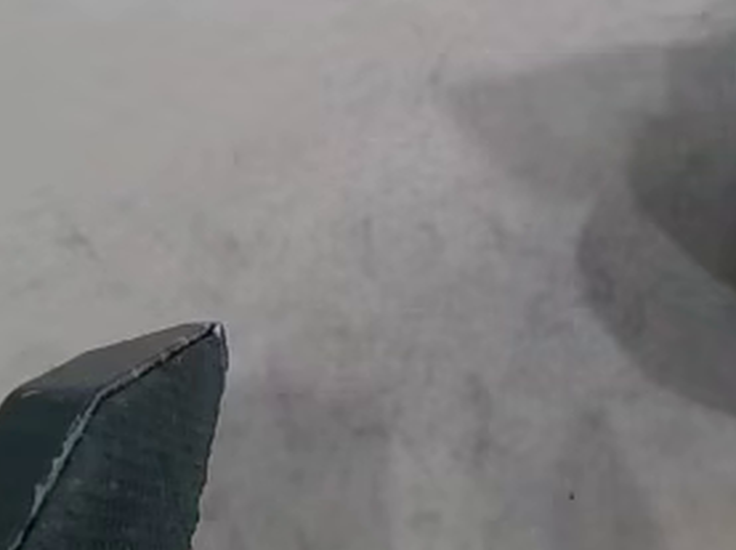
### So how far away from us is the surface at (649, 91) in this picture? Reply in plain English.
It's about 0.267 metres away.

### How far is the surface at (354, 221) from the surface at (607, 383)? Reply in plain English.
0.077 metres

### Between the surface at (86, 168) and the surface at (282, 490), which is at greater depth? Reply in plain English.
The surface at (86, 168), it's more distant.

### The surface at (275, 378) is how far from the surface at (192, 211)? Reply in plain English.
~0.062 metres

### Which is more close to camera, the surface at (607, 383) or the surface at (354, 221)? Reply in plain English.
Pretty sure it's the surface at (607, 383).

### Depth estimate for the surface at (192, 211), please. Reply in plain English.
Somewhere near 0.266 metres.

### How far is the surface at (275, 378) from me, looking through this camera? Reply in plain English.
Roughly 0.223 metres.

